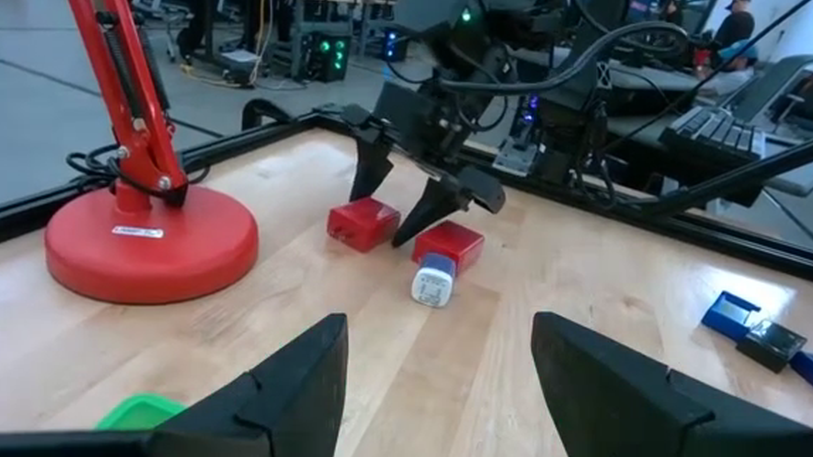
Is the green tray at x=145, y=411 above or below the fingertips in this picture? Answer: The green tray at x=145, y=411 appears below the fingertips in the picture.
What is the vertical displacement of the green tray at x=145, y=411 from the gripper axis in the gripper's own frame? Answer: Offset is 2.5 in down.
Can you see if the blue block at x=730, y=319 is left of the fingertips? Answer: No
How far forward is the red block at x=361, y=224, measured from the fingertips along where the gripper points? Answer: About 11.4 in.
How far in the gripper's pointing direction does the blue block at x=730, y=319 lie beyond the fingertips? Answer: Estimated 10.4 in.
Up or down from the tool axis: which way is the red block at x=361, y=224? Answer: For pointing at the red block at x=361, y=224, the required vertical shift in the tool frame is down.
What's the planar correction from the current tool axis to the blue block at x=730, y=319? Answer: It's 11.3 in to the right and 5.6 in down in the gripper's frame.
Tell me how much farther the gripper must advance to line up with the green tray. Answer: Something like 1.8 in.
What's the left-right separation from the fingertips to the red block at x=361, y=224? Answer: Looks like 1.6 in to the left.
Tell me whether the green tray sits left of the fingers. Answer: Yes
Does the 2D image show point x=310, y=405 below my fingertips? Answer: Yes.
